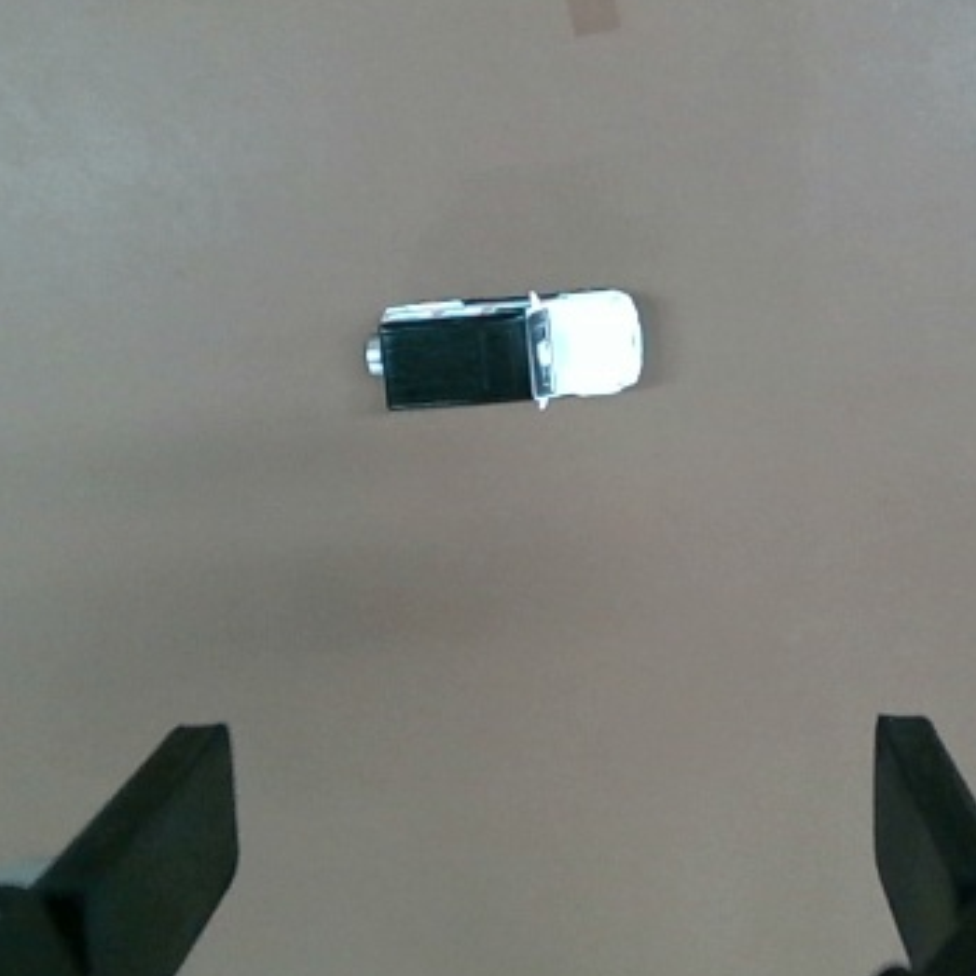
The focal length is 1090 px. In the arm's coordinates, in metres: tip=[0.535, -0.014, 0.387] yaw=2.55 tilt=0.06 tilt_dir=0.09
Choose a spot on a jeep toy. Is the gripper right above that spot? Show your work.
Jeep toy: pixel (513, 350)
Where the gripper would land: (648, 353)
Gap right in the image: about -0.064 m
Gap up in the image: about 0.008 m
Image right, in the arm's axes = (cos(yaw), sin(yaw)) = (cos(2.55), sin(2.55)) = (-0.830, 0.558)
Image up, in the arm's axes = (-sin(yaw), cos(yaw)) = (-0.558, -0.830)
Move = gap right * image right + gap up * image up = -0.064 * (-0.830, 0.558) + 0.008 * (-0.558, -0.830) = (0.049, -0.042) m
New position = tip + move = (0.535, -0.014) + (0.049, -0.042) = (0.584, -0.056) m
Distance to move = sqrt(0.049^2 + (-0.042)^2) = 0.065 m
Lined up (within 0.02 m)? 0.065 >= 0.02, so no
